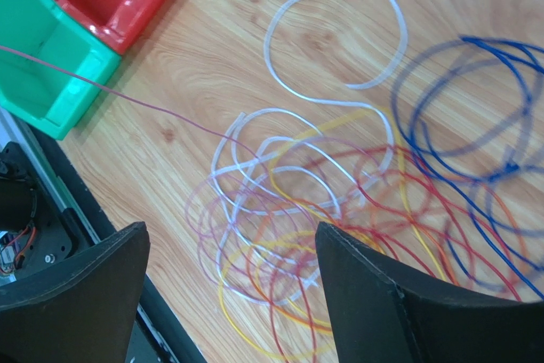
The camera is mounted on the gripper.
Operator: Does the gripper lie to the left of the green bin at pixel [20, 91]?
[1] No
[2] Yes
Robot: 1
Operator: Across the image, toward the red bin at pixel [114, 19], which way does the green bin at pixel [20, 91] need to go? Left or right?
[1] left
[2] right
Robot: 2
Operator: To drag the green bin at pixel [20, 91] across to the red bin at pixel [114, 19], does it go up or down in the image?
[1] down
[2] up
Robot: 2
